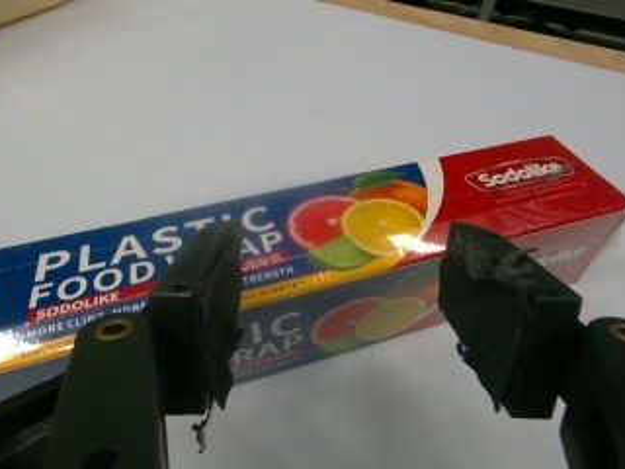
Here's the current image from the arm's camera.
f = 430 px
Given 60 cm, is the spot at pixel (225,24) nearer the camera than that? True or false?
Answer: true
How far away does the spot at pixel (286,235) sit from the point where this was shot? No need to be exact. Use a full sentence.
Answer: In camera coordinates, the spot at pixel (286,235) has a depth of 16 cm.
What depth would a depth sensor at the camera report for the spot at pixel (88,118)? No need to be exact. Use a full sentence.
Answer: From the viewpoint of this photo, the spot at pixel (88,118) is 30 cm away.
Of the two, the spot at pixel (34,184) and the spot at pixel (434,417), which is closest to the camera? Use a full sentence.
Answer: Out of the spot at pixel (34,184) and the spot at pixel (434,417), closest to the camera is the spot at pixel (434,417).
Depth of the spot at pixel (86,217) from the viewer? No need to be exact. Use a full sentence.
Answer: The range from the camera to the spot at pixel (86,217) is 24 cm.
Need depth of the spot at pixel (520,149) from the camera. No need to be exact. Use a full sentence.
Answer: The estimated depth of the spot at pixel (520,149) from the camera is 20 cm.
